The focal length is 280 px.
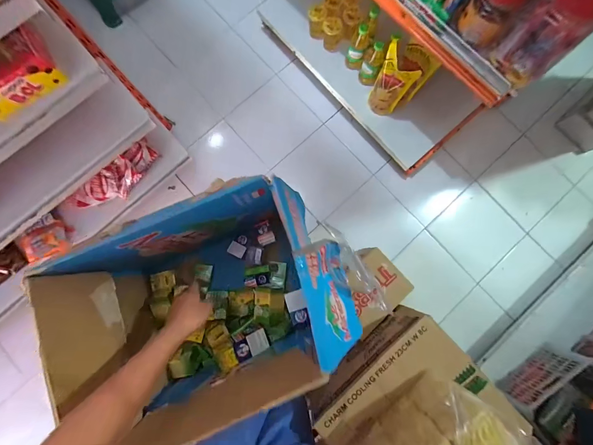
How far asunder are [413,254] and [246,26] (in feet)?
3.974

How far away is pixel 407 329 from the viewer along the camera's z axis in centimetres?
74.9

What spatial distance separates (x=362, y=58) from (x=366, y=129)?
0.254m

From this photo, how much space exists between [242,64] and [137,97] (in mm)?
500

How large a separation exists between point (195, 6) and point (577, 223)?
6.054 ft

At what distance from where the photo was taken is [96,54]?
70.2 cm

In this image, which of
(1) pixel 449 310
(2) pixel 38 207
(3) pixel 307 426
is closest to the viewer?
(2) pixel 38 207

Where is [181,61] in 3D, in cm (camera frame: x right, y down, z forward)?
(-50.0, -69.8, 122.4)

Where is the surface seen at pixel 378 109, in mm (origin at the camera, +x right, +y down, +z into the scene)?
(296, -405, 1017)

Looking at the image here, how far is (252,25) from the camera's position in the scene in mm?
1240

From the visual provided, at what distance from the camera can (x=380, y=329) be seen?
871 millimetres

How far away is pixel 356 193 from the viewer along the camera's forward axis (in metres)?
1.200

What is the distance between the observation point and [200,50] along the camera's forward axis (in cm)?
123.1

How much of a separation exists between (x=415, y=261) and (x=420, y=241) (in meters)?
0.083

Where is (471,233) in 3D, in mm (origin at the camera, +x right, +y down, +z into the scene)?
(764, 48, 1236)

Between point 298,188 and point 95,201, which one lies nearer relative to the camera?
point 95,201

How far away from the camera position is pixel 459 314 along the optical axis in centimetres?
107.9

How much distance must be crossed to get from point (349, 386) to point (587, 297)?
1014mm

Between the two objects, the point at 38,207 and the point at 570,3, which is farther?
the point at 38,207

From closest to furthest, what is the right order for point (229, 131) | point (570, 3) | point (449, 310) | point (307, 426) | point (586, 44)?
point (570, 3) < point (307, 426) < point (449, 310) < point (229, 131) < point (586, 44)

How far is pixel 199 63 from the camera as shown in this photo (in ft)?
4.017

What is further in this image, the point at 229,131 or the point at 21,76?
the point at 229,131

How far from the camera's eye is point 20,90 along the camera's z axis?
48.0cm
